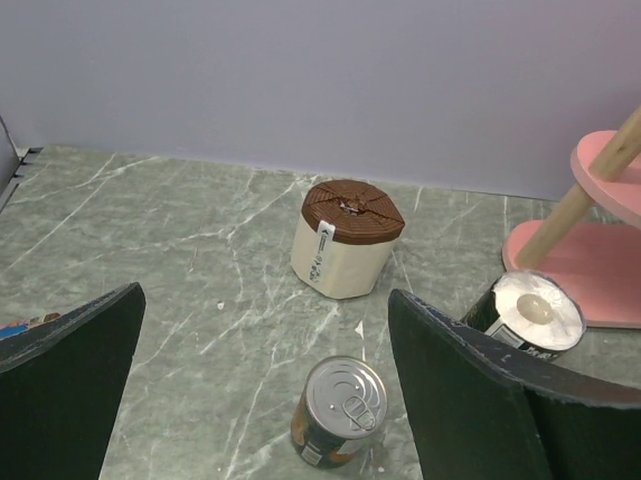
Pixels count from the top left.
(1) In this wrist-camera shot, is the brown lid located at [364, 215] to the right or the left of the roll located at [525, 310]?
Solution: Left.
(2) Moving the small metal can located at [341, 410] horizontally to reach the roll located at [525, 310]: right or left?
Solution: Right.
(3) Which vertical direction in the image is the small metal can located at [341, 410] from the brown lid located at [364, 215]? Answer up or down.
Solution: Down.
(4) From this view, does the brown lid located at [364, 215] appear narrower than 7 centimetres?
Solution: No.
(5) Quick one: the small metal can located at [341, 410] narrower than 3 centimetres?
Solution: No.
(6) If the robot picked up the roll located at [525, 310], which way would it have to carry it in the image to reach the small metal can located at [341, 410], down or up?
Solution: Down.
